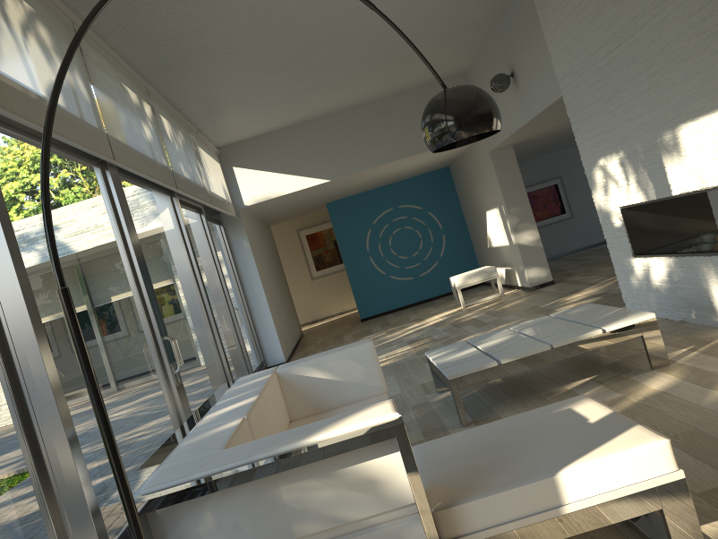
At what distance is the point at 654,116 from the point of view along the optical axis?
5098mm

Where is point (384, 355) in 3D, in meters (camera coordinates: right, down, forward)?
(0.28, 0.94, 8.69)

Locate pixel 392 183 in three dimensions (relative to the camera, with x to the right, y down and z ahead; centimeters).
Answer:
(59, -151, 1408)

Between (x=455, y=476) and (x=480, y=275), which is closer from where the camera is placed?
(x=455, y=476)

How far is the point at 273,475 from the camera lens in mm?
2146

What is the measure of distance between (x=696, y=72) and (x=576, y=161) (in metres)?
11.1

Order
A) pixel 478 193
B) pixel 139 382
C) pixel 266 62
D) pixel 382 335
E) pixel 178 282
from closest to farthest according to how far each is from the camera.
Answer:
pixel 139 382 → pixel 178 282 → pixel 266 62 → pixel 382 335 → pixel 478 193

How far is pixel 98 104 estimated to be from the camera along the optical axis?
16.0ft

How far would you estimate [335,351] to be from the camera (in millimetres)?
4195

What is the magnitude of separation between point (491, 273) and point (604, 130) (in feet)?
17.5

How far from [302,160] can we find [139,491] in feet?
28.5

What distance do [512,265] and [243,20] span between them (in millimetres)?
6502

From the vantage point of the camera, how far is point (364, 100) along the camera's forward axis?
1043 cm

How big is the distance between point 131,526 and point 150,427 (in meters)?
2.60

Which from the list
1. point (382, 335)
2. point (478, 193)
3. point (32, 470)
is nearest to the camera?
point (32, 470)

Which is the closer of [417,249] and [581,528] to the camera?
[581,528]

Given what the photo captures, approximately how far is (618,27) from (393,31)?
109 inches

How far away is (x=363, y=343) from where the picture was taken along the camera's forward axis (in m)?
4.18

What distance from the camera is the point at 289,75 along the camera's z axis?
26.1 feet

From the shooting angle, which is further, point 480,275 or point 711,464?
point 480,275

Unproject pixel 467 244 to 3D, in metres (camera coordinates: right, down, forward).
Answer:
(1.92, -0.44, 14.11)

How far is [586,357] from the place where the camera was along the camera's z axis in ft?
17.7

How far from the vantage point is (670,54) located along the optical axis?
466 cm
